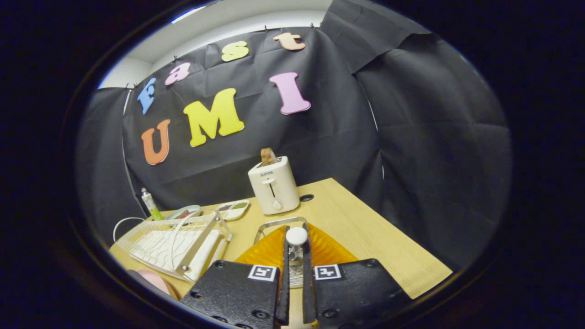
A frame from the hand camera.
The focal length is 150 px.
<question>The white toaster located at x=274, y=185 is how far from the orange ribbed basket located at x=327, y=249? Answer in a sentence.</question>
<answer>I'd say 12.2 inches.</answer>
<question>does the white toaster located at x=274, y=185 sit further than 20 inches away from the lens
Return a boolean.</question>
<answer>False</answer>
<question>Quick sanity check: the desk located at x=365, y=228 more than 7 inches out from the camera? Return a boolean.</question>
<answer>True</answer>
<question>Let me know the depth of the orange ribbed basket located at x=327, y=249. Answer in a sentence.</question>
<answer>It's about 3.7 inches away.</answer>
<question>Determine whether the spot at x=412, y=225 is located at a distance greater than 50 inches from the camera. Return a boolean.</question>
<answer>False</answer>
